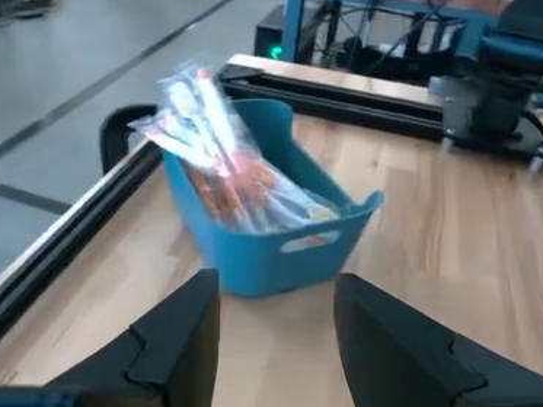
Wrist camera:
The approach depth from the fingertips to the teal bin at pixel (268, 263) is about 228 mm.
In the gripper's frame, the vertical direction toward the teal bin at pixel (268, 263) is down.
